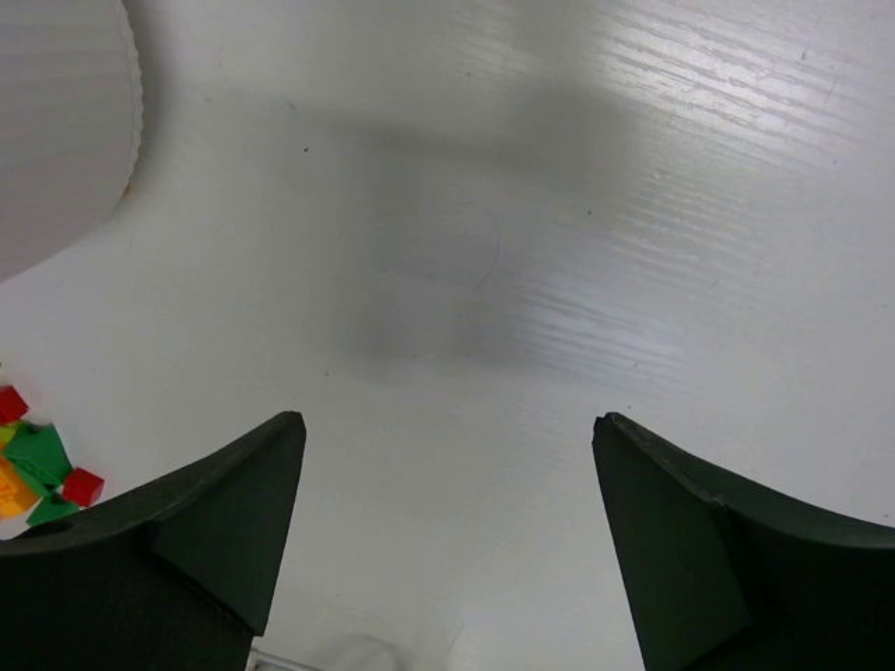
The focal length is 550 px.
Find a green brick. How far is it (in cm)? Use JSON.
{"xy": [35, 450], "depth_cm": 27.6}
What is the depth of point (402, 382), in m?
0.23
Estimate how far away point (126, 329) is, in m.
0.24
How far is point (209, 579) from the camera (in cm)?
9.1
